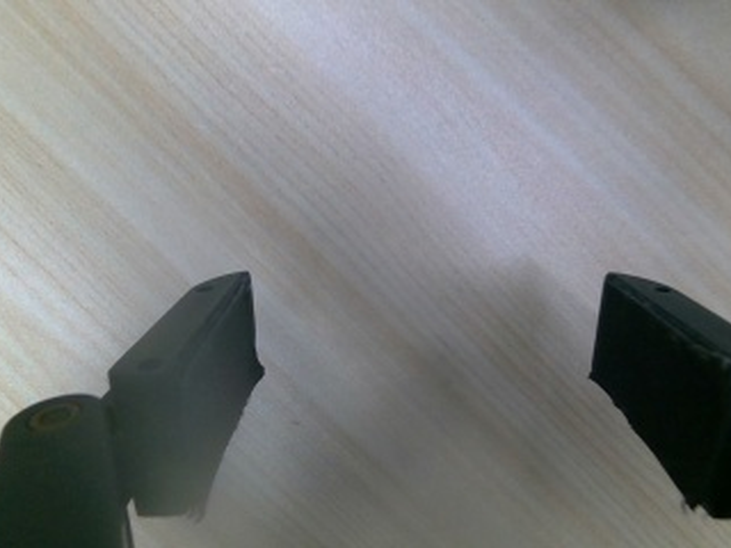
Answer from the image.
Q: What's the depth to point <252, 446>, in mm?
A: About 129 mm.
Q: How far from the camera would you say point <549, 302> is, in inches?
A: About 4.8 in.
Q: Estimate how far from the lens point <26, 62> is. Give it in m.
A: About 0.117 m.
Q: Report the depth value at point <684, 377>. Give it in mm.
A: About 71 mm.
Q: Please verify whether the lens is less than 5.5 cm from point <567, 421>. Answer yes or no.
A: No.
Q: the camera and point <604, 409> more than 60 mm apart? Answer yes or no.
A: Yes.
